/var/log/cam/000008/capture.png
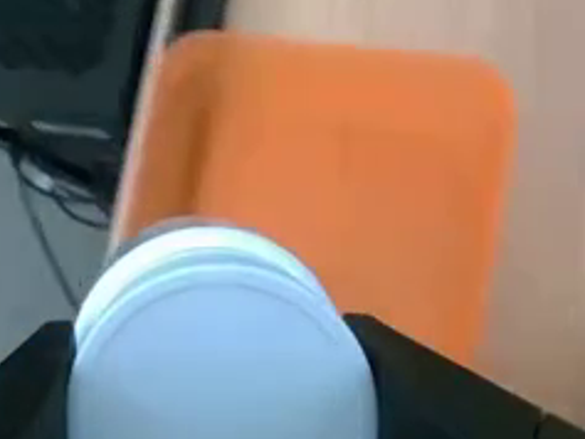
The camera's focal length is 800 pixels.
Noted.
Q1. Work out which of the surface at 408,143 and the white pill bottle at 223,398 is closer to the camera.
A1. The white pill bottle at 223,398.

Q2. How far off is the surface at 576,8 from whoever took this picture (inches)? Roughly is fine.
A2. Approximately 14 in.

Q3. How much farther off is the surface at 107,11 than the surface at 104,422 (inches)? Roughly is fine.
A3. Approximately 23 in.

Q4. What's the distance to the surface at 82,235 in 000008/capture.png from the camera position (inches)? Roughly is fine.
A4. Approximately 47 in.

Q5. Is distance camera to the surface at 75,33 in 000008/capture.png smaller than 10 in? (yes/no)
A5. No.

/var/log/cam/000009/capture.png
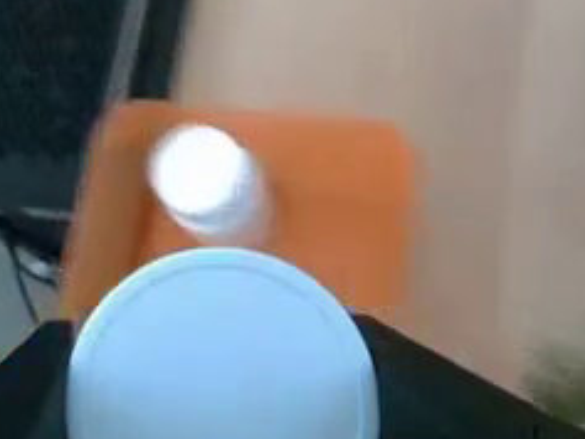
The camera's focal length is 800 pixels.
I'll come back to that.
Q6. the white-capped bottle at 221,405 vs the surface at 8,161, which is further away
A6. The surface at 8,161.

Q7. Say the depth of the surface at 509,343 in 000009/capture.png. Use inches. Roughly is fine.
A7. Approximately 14 in.

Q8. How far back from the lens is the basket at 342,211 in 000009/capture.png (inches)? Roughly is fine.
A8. Approximately 14 in.

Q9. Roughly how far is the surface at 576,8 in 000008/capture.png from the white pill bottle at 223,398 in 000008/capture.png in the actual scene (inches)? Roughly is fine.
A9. Approximately 12 in.

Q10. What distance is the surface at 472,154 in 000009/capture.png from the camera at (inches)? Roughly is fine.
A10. Approximately 14 in.

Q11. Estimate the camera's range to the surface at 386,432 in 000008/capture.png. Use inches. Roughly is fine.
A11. Approximately 4 in.

